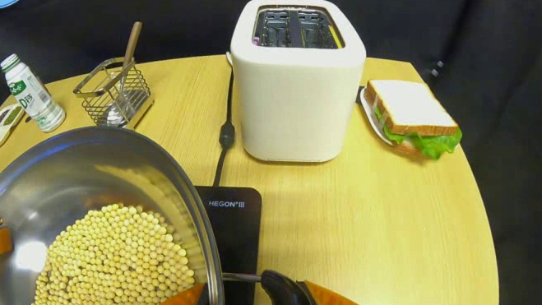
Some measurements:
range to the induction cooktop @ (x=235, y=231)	8.7 inches.
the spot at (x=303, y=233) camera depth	10.2 inches.
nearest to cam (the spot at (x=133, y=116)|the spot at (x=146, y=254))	The spot at (x=146, y=254).
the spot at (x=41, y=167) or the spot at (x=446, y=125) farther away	The spot at (x=446, y=125).
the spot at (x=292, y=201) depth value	11.3 inches.
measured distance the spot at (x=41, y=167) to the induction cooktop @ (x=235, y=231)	7.9 inches.
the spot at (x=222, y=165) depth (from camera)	12.1 inches.
